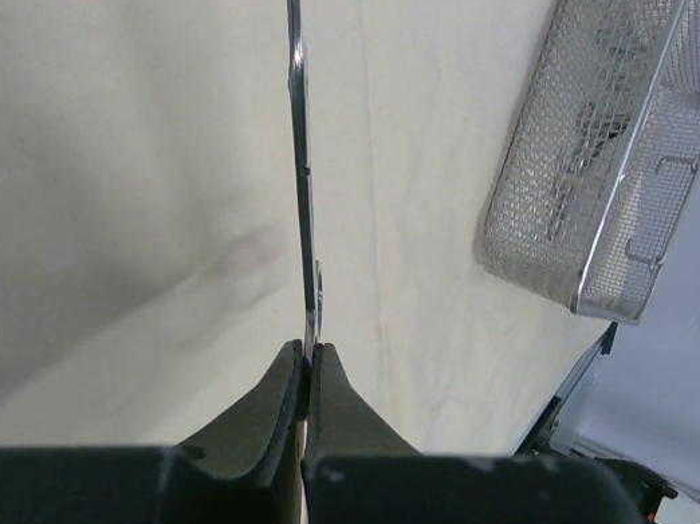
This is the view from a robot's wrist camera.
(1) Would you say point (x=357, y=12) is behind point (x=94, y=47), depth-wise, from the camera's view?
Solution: Yes
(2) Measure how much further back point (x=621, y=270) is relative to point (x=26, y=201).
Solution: 454 mm
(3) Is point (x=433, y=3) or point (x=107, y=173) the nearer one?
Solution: Point (x=107, y=173)
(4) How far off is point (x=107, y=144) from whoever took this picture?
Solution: 135 mm
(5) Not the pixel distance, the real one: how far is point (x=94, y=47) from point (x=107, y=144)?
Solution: 23 mm
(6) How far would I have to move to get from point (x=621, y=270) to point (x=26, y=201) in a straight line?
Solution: 586 mm
